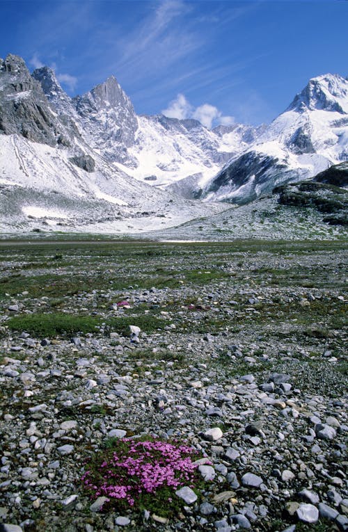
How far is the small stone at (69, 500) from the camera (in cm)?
529.3
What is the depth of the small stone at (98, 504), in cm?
523.4
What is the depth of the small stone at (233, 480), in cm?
577.3
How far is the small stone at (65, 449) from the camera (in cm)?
641.0
